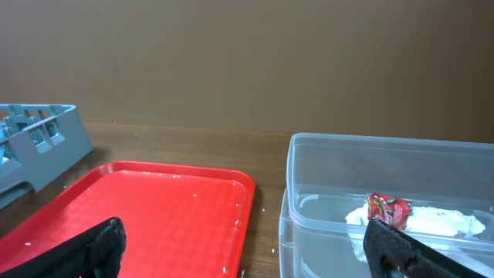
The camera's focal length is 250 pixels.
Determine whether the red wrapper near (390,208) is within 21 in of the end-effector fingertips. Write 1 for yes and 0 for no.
1
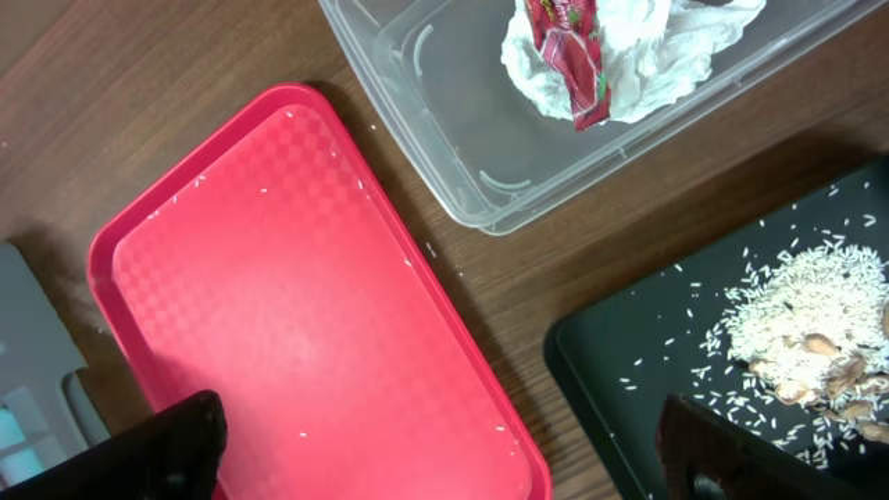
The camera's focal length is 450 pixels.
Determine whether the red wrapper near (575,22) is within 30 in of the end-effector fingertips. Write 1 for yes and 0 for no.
1
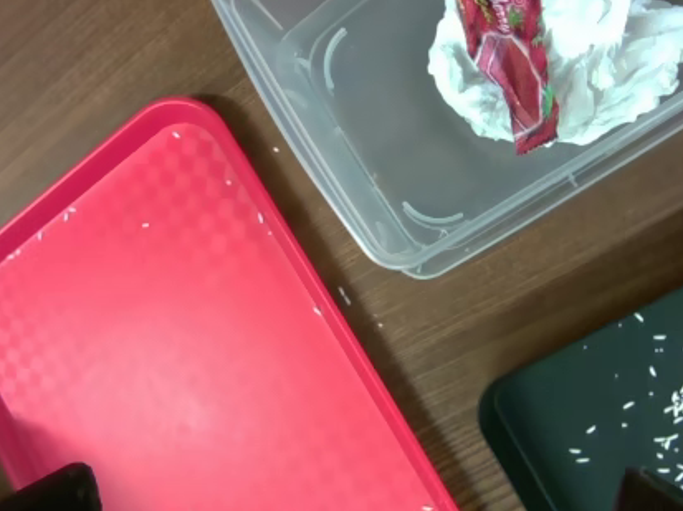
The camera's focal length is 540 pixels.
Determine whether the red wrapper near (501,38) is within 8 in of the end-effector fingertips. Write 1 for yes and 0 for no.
0
